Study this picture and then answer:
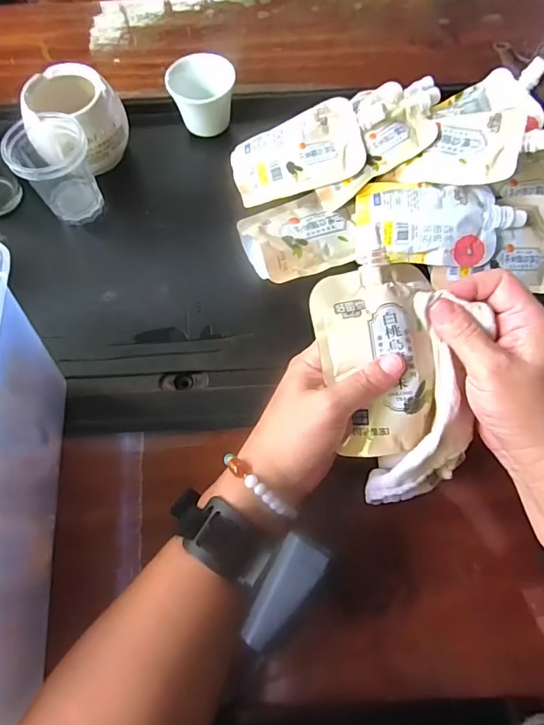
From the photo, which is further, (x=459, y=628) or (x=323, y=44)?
(x=323, y=44)

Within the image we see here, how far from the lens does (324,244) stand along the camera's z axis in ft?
1.413

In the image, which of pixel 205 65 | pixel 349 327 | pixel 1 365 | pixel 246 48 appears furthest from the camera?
pixel 246 48

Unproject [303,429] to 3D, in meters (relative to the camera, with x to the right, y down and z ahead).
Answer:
(0.019, 0.042, 0.283)

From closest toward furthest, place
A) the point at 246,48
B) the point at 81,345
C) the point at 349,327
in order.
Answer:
the point at 349,327
the point at 81,345
the point at 246,48

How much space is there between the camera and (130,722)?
24.0 cm

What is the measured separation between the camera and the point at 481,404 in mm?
283

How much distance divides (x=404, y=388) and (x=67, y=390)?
0.273 metres

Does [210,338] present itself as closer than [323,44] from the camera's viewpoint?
Yes

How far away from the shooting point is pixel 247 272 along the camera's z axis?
17.45 inches

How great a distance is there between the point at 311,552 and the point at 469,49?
0.610 meters

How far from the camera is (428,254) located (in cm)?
42.1

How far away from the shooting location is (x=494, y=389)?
274 millimetres

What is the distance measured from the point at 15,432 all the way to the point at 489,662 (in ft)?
1.155

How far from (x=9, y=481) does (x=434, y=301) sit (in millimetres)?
291

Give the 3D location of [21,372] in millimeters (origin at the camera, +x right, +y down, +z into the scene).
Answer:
(-165, 6, 299)

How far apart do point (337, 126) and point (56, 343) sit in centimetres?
33.4

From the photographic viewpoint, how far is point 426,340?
12.21 inches

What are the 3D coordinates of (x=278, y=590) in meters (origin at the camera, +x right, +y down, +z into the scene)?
(0.004, 0.132, 0.265)

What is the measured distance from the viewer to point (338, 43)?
0.553m

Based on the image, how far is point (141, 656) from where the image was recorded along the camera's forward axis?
25.0 centimetres

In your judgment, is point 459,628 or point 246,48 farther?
point 246,48

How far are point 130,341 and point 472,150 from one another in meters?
0.363
